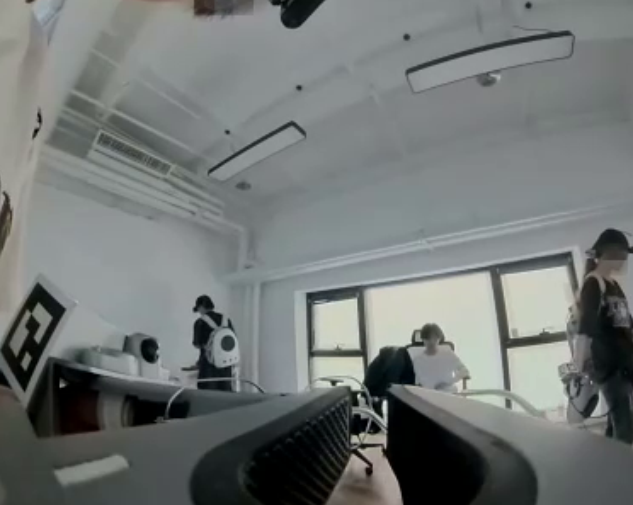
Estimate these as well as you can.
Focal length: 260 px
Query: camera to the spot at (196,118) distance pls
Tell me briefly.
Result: The distance from the camera to the spot at (196,118) is 280.1 cm.
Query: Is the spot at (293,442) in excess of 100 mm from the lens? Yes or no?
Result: No
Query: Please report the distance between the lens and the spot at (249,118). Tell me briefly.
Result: From the viewpoint of this photo, the spot at (249,118) is 281.6 cm away.
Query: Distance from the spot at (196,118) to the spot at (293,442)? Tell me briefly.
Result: From the spot at (293,442) to the spot at (196,118) it is 347.2 cm.
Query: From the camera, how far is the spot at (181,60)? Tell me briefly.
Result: Along the camera's viewing axis, the spot at (181,60) is 208.4 cm out.
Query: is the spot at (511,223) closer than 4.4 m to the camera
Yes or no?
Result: Yes
